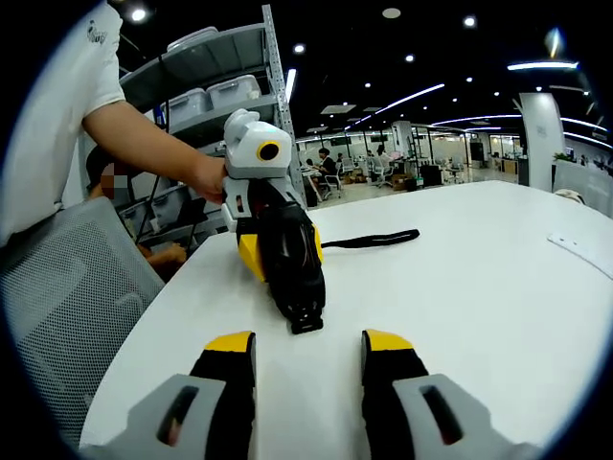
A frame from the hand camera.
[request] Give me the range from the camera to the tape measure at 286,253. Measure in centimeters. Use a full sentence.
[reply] Relative to the camera, the tape measure at 286,253 sits at a depth of 15.1 centimeters.
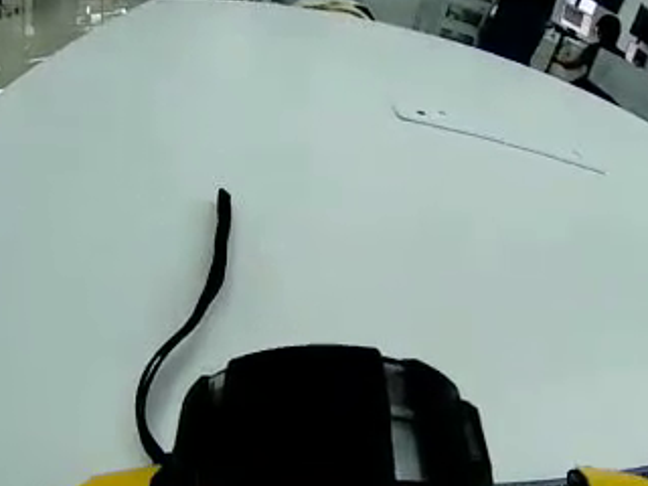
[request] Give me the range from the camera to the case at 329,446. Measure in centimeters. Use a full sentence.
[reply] Relative to the camera, the case at 329,446 sits at a depth of 7.8 centimeters.
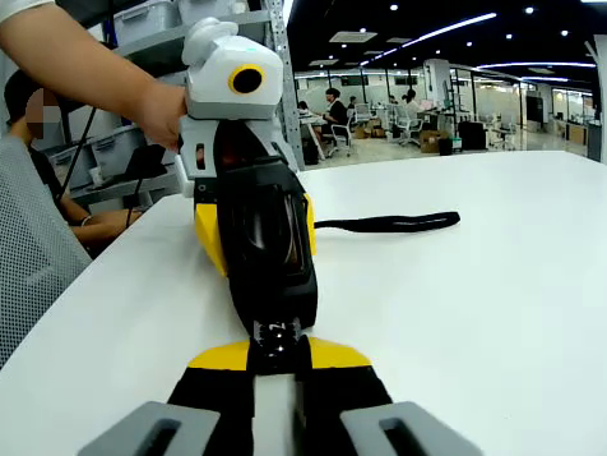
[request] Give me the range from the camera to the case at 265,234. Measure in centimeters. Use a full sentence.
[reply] Relative to the camera, the case at 265,234 sits at a depth of 12.4 centimeters.
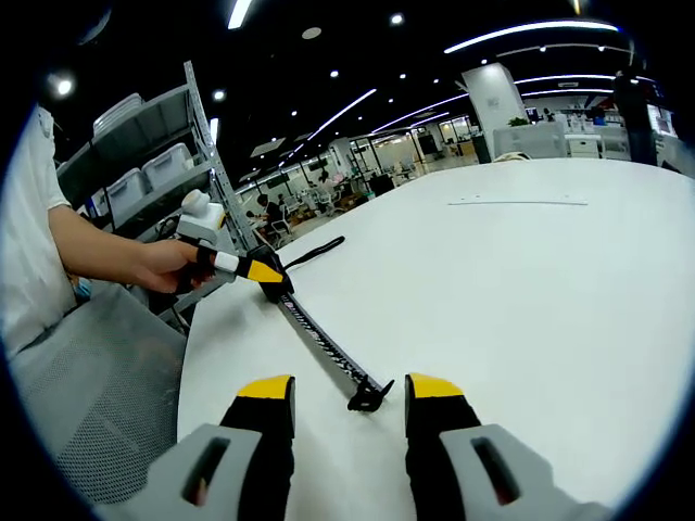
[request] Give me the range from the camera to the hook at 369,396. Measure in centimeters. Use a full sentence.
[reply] Relative to the camera, the hook at 369,396 sits at a depth of 12.5 centimeters.
